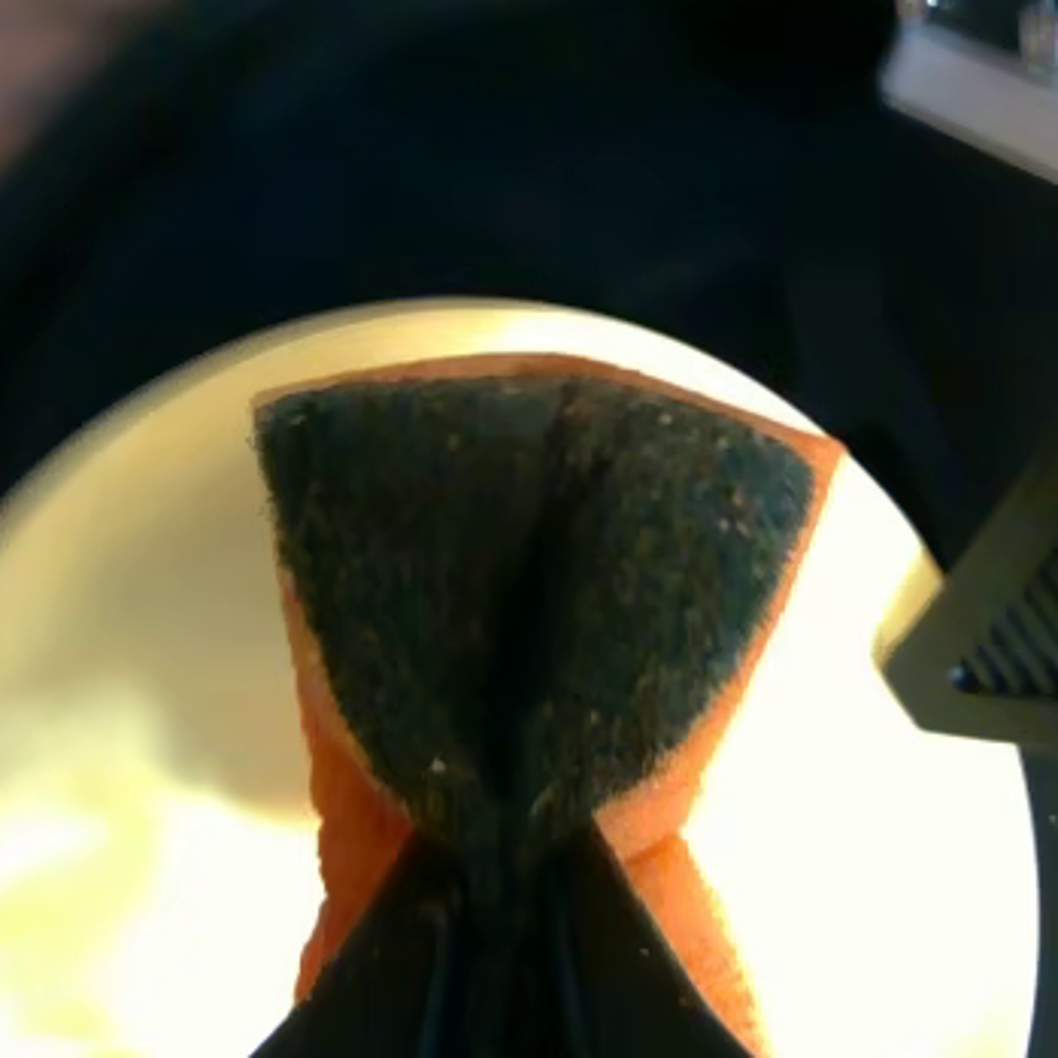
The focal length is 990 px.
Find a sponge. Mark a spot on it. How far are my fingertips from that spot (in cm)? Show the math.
Where the fingertips would meet: at (490, 863), depth ≈ 9.5 cm
Sponge: at (544, 516), depth ≈ 8.3 cm
Forward = object depth - fingertip depth = 8.3 - 9.5 = -1.2 cm
Right of the fingertips ≈ 0.5 cm
Down from the fingertips ≈ -3.4 cm
Total distance = sqrt(forward^2 + right^2 + down^2) = sqrt((-1.2)^2 + 0.5^2 + (-3.4)^2) = 3.6 cm
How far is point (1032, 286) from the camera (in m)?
0.22
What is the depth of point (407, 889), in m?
0.07
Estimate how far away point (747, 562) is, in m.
0.08
